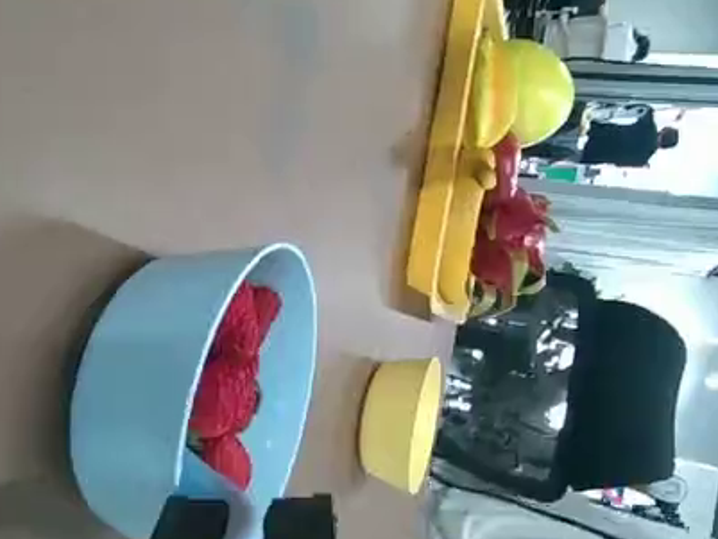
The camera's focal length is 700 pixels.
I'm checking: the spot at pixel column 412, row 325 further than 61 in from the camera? No
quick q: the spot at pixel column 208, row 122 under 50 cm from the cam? Yes
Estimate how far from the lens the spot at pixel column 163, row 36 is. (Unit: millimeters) 238
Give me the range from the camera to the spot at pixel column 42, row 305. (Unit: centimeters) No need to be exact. 19
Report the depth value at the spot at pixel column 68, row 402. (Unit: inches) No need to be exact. 8
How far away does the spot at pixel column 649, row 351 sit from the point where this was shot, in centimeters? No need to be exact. 149
